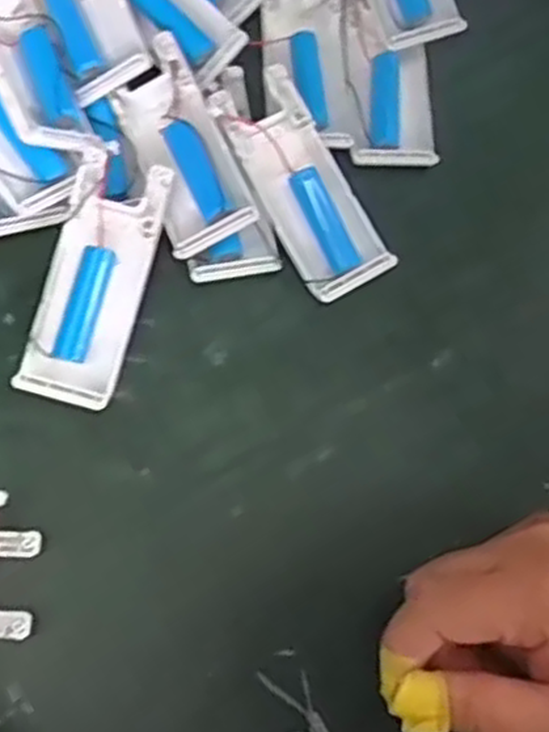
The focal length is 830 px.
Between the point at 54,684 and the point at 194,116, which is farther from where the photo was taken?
the point at 194,116

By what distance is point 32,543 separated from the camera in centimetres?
32.6

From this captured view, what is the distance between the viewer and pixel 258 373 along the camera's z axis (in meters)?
0.357

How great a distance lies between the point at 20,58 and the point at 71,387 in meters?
0.148

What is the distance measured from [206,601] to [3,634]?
7.8cm

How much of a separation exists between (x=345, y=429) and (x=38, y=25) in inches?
8.92

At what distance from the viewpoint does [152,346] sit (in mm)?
357

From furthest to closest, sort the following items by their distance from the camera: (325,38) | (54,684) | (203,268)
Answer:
1. (325,38)
2. (203,268)
3. (54,684)

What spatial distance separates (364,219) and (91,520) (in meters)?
0.177

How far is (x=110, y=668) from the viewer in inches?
13.01

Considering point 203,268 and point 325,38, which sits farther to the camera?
point 325,38

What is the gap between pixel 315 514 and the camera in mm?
348

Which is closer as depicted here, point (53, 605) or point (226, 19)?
point (53, 605)

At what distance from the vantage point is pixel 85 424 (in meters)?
0.346

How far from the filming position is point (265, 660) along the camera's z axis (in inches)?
13.10

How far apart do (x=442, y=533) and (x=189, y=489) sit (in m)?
0.107

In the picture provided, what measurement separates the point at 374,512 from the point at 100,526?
0.113 m

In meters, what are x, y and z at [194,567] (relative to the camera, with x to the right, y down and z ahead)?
(-0.032, 0.081, 0.341)

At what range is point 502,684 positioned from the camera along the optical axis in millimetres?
287

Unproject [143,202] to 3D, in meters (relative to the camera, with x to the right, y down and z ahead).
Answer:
(-0.056, -0.070, 0.349)

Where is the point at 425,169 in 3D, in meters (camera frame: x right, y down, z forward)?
(0.071, -0.092, 0.385)

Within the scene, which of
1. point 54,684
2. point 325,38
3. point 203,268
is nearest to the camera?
point 54,684

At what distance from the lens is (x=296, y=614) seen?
1.106ft
